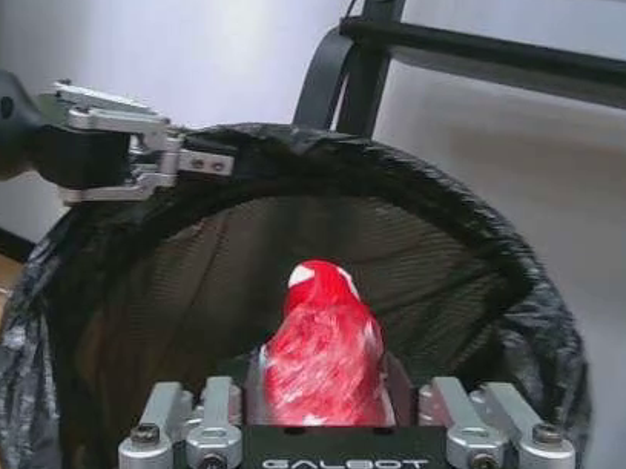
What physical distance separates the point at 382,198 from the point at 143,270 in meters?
0.134

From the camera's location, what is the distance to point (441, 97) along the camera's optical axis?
86.1 cm

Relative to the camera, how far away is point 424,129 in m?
0.879

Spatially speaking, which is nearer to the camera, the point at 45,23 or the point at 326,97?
the point at 326,97

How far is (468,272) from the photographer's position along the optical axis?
11.78 inches

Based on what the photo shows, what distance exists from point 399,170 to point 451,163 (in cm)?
58.2

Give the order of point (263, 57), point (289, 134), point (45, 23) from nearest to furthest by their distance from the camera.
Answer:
point (289, 134), point (263, 57), point (45, 23)

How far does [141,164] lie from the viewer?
0.974 ft

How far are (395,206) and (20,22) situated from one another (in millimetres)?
1178

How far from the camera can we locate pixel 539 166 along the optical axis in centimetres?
81.6

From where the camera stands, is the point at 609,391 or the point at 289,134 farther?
the point at 609,391

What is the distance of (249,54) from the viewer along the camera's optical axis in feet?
3.253

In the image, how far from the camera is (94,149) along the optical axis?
277mm

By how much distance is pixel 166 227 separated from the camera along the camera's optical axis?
0.322 m

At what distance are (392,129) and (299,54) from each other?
19.6cm

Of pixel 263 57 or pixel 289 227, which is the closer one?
pixel 289 227

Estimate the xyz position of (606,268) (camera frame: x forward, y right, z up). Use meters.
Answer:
(0.796, 0.385, -0.045)

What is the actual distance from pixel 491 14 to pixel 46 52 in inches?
34.21

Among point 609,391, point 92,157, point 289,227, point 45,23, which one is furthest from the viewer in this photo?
point 45,23

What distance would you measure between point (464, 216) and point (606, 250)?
583mm

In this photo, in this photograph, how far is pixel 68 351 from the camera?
0.929ft

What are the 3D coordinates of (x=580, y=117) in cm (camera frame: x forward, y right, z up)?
(78.6, 34.6, 15.2)

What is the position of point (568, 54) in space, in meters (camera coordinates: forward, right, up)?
(0.513, 0.216, 0.153)
